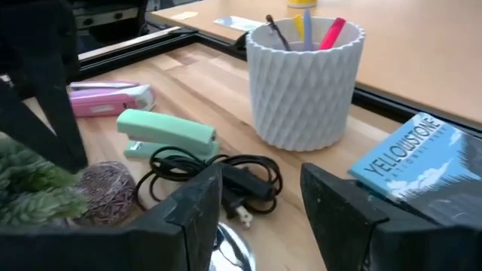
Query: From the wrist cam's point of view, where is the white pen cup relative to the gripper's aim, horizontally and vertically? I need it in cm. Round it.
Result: right 5 / up 2
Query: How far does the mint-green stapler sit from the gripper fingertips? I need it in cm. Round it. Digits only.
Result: 19
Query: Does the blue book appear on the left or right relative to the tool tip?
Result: right
